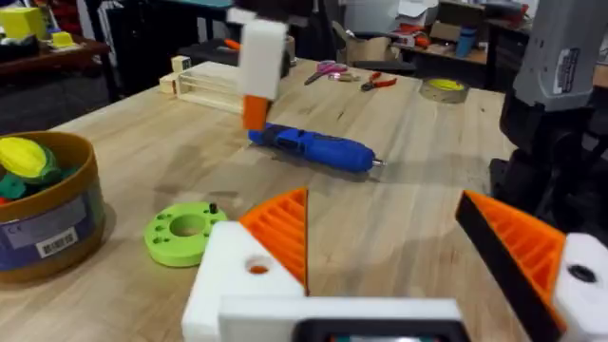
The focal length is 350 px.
Estimate the true distance between the blue screwdriver located at column 313, row 150 and the surface at column 566, row 99. Use centimetres. Tell me briefly. Around 30.2 centimeters, point to point.
The blue screwdriver located at column 313, row 150 is how far from the camera in centimetres? Tell me briefly. Close to 51.5 centimeters.
Need the farther of the surface at column 118, row 78 and the mustard bucket located at column 43, row 223 from the camera. Answer in a sentence. The surface at column 118, row 78, it's more distant.
I want the depth gap: how far behind the surface at column 185, row 94 is the surface at column 201, row 47 in centimetres? Tell me briefly. Estimated 11.7 centimeters.
